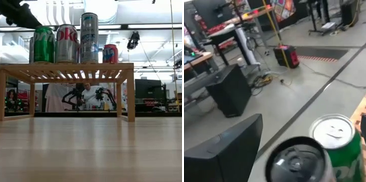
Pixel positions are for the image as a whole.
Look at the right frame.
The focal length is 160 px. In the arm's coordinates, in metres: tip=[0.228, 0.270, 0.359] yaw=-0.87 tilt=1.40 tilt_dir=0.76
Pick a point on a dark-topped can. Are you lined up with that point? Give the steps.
Dark-topped can: at (296, 161)
Going straight down, the gripper lands at: (326, 161)
Error right in the picture ≈ -0.023 m
Error up in the picture ≈ 0.002 m
Picture right, in the arm's axes = (cos(yaw), sin(yaw)) = (cos(-0.87), sin(-0.87)) = (0.645, -0.764)
Picture up, in the arm's axes = (-sin(yaw), cos(yaw)) = (0.764, 0.645)
Move = error right × picture right + error up × picture up = -0.023 × (0.645, -0.764) + 0.002 × (0.764, 0.645) = (-0.013, 0.019) m
Target = tip + move = (0.228, 0.270) + (-0.013, 0.019) = (0.215, 0.289) m
Length of the move = √((-0.013)² + 0.019²) = 0.023 m
Lined up (within 0.02 m)? 0.023 ≥ 0.02, so no
